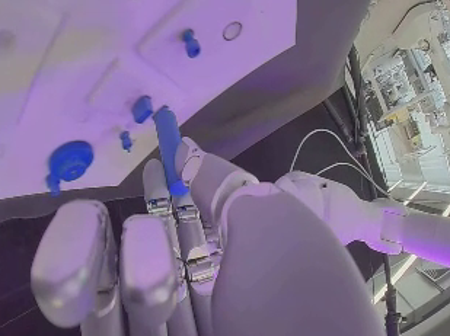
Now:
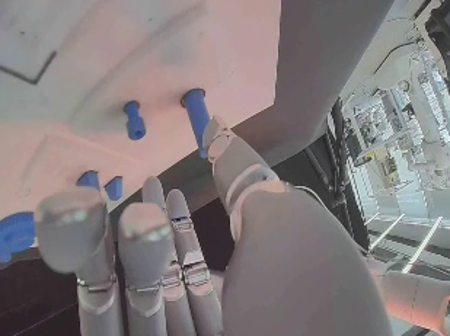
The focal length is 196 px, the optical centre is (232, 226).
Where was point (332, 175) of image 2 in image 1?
[353, 127]
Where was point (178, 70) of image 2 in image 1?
[224, 7]
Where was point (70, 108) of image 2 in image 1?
[142, 31]
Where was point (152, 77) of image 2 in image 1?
[205, 11]
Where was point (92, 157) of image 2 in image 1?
[149, 83]
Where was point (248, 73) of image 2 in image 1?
[274, 14]
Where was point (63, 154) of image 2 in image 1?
[127, 75]
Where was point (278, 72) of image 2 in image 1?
[298, 14]
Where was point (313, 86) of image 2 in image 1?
[329, 30]
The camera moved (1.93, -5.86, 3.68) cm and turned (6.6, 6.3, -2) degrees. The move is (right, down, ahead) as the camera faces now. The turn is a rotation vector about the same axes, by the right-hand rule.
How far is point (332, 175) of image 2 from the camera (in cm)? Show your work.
Same point in image 1: (353, 127)
Lens distortion: too large to triangulate
Depth ~ 68.3 cm
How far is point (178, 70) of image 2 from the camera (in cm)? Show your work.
Same point in image 1: (224, 7)
Lens distortion: too large to triangulate
Depth ~ 11.8 cm
